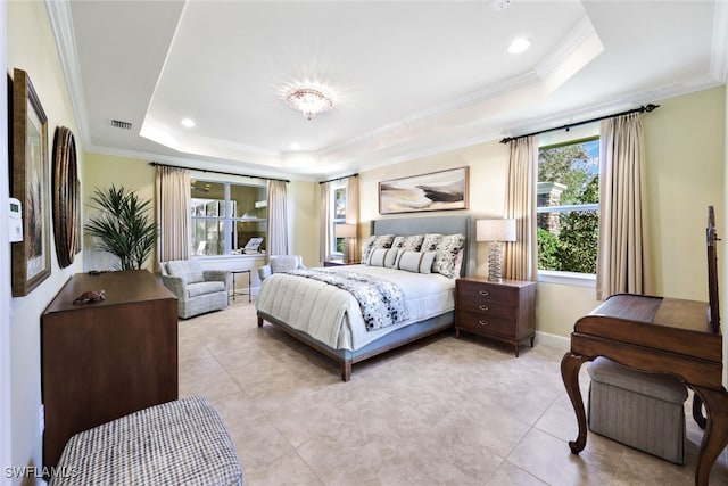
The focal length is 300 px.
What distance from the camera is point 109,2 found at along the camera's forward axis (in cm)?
168

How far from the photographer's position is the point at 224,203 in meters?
5.86

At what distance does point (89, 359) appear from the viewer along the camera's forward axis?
146cm

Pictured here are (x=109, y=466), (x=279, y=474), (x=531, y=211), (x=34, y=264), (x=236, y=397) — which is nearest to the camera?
(x=109, y=466)

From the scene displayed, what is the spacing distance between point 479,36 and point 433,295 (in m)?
2.40

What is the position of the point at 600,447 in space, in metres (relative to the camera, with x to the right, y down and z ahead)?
(1.39, 1.21, 1.78)

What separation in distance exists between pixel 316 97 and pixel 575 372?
319 cm

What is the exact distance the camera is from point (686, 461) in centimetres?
166

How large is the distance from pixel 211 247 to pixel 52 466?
4.79 meters

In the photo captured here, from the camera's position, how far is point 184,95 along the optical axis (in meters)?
3.36

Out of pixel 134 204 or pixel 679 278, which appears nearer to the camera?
pixel 679 278

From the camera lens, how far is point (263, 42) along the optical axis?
95.7 inches

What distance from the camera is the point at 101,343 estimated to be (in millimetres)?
1510

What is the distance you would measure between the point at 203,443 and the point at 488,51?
3186 mm

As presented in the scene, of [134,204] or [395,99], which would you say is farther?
[134,204]

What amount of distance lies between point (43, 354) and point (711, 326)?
3.08 metres

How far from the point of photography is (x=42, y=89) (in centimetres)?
158

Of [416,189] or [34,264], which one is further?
[416,189]

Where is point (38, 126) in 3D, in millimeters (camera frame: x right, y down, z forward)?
(-1468, -523, 1360)

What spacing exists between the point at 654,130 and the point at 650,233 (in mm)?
922

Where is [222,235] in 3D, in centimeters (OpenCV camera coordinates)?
(-275, -15, 586)

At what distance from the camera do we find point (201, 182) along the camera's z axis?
5.65 m

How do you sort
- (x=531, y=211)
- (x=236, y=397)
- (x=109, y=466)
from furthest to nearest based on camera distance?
(x=531, y=211) > (x=236, y=397) > (x=109, y=466)
